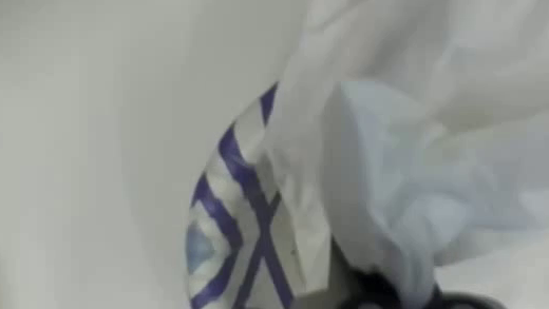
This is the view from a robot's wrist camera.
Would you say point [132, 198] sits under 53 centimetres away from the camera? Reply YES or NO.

YES

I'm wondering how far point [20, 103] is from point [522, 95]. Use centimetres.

14.0 centimetres

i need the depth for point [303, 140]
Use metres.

0.162 metres

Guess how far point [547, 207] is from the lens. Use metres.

0.154 metres

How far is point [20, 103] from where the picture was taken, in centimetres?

22.4 centimetres

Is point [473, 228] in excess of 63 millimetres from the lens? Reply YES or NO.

YES

